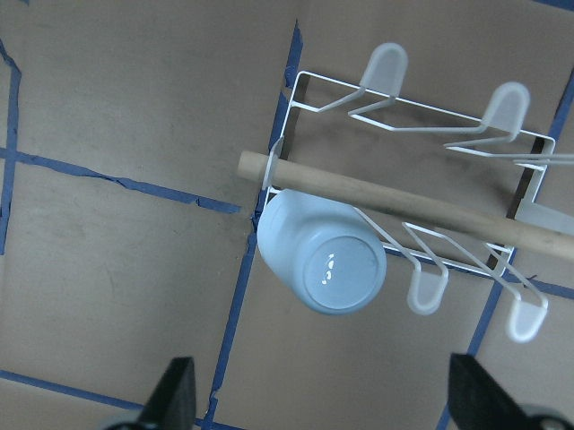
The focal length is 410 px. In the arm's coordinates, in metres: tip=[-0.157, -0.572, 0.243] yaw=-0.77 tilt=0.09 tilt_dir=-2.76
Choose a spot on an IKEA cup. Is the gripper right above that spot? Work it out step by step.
IKEA cup: at (317, 244)
Spot straight below the gripper: (315, 296)
Error right in the image ≈ 0.001 m
Error up in the image ≈ 0.030 m
Image right, in the arm's axes = (cos(yaw), sin(yaw)) = (cos(-0.77), sin(-0.77)) = (0.718, -0.696)
Image up, in the arm's axes = (-sin(yaw), cos(yaw)) = (0.696, 0.718)
Move = error right × image right + error up × image up = 0.001 × (0.718, -0.696) + 0.030 × (0.696, 0.718) = (0.022, 0.021) m
Target = tip + move = (-0.157, -0.572) + (0.022, 0.021) = (-0.135, -0.551) m
Length of the move = √(0.022² + 0.021²) = 0.030 m
Lined up (within 0.02 m)? 0.030 ≥ 0.02, so no
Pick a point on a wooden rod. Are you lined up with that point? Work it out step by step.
Wooden rod: at (487, 227)
Spot straight below the gripper: (315, 296)
Error right in the image ≈ 0.086 m
Error up in the image ≈ 0.043 m
Image right, in the arm's axes = (cos(yaw), sin(yaw)) = (cos(-0.77), sin(-0.77)) = (0.718, -0.696)
Image up, in the arm's axes = (-sin(yaw), cos(yaw)) = (0.696, 0.718)
Move = error right × image right + error up × image up = 0.086 × (0.718, -0.696) + 0.043 × (0.696, 0.718) = (0.092, -0.029) m
Target = tip + move = (-0.157, -0.572) + (0.092, -0.029) = (-0.065, -0.601) m
Length of the move = √(0.092² + (-0.029)²) = 0.096 m
Lined up (within 0.02 m)? 0.096 ≥ 0.02, so no
